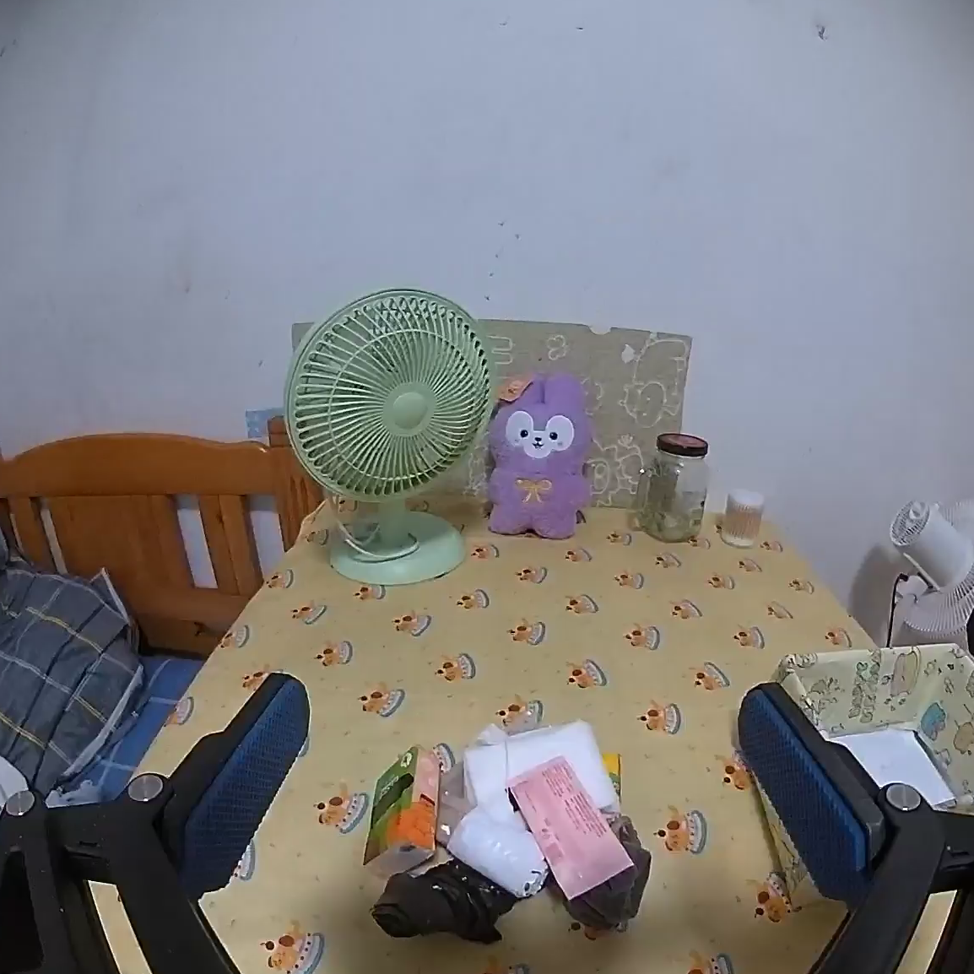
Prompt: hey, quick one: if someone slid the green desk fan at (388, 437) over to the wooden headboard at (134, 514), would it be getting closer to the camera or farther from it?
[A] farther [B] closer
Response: [A]

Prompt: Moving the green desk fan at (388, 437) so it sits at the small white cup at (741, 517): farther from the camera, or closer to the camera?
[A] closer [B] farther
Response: [B]

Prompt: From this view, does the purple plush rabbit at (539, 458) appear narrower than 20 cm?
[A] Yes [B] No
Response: [A]

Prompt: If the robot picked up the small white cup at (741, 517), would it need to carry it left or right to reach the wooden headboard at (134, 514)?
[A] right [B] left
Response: [B]

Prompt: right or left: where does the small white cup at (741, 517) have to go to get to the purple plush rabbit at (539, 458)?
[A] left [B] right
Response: [A]

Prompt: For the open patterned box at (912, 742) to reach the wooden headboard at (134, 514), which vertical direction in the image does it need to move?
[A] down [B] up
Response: [B]

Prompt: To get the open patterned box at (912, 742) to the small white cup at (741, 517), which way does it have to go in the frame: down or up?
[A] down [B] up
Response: [B]

